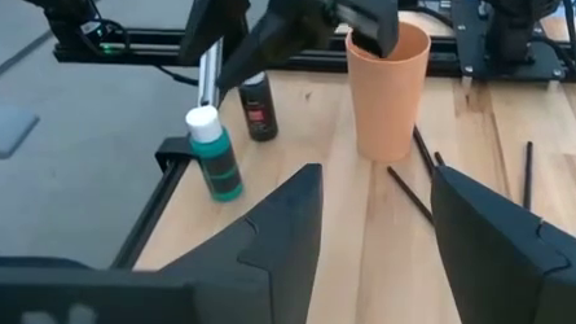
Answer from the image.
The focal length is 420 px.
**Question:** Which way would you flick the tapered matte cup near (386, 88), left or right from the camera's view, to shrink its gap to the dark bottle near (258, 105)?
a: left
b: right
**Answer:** a

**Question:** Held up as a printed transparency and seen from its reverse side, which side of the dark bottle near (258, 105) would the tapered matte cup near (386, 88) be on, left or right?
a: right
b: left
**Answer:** b

